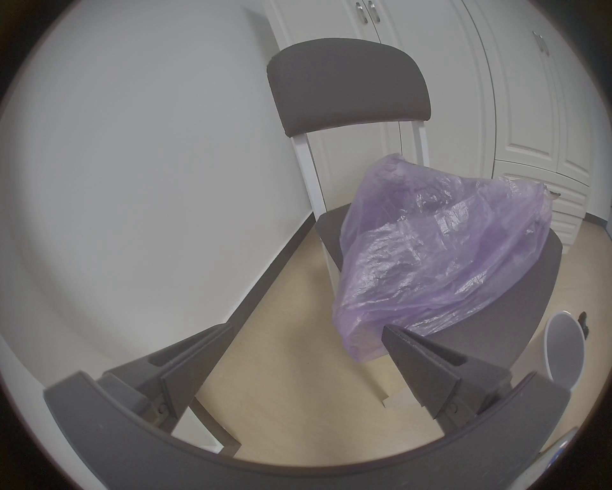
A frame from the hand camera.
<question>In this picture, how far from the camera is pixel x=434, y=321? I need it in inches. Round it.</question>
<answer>4 inches.</answer>
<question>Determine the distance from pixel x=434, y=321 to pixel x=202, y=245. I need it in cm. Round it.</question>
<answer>62 centimetres.</answer>
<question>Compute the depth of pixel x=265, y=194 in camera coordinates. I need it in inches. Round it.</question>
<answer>30 inches.</answer>
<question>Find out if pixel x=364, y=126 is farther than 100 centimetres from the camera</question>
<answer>No.</answer>
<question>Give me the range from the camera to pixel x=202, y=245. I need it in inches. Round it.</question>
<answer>20 inches.</answer>
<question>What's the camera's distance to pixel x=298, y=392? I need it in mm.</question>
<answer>417 millimetres.</answer>
